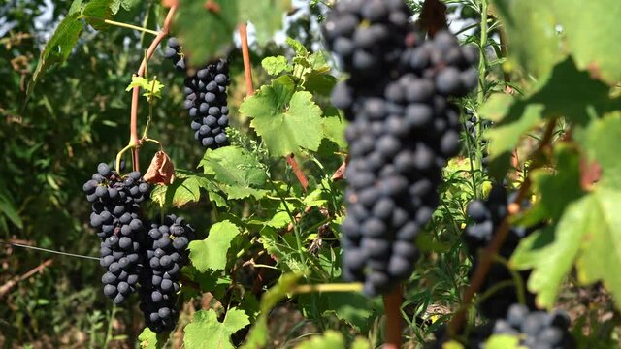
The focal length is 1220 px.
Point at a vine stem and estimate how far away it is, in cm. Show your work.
Location: (498, 236)
Endpoints: (451, 334), (553, 119)
Apparent size = sqrt((553 - 451)^2 + (334 - 119)^2) = 238 px
Physical size: about 17.7 cm
Distance from the camera = focal length * physical size / apparent size = 1220 * 17.7 / 238 = 90.7 cm
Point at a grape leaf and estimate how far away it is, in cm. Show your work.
Location: (58, 45)
Endpoints: (26, 95), (81, 1)
Apparent size = sqrt((81 - 26)^2 + (95 - 1)^2) = 109 px
Physical size: about 12.6 cm
Distance from the camera = focal length * physical size / apparent size = 1220 * 12.6 / 109 = 141.0 cm
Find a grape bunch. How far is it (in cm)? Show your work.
Location: (117, 227)
Endpoints: (109, 166), (121, 301)
Apparent size = sqrt((121 - 109)^2 + (301 - 166)^2) = 136 px
Physical size: about 15.4 cm
Distance from the camera = focal length * physical size / apparent size = 1220 * 15.4 / 136 = 138.1 cm
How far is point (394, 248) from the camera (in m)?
0.890
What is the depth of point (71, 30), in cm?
141.1
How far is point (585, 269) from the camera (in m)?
0.852
